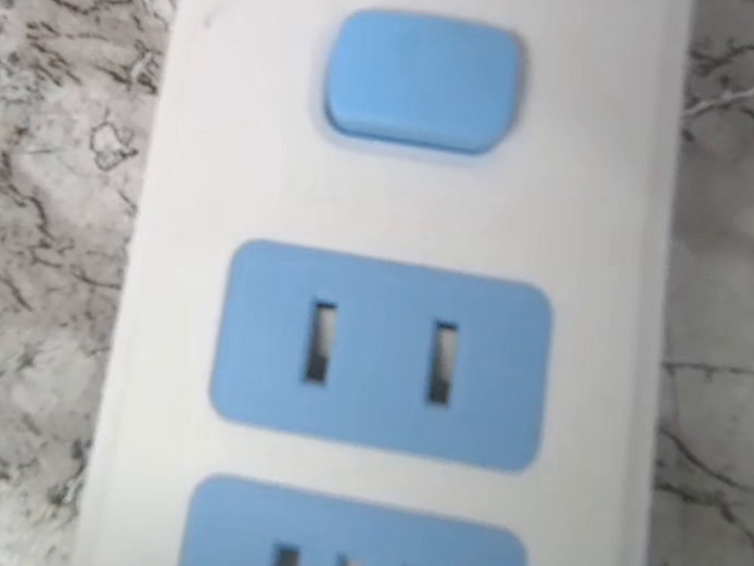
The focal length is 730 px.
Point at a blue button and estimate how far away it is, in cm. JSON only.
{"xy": [425, 78], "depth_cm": 7.3}
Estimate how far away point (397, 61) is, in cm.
7.3
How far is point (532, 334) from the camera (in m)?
0.069
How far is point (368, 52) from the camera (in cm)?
7.4
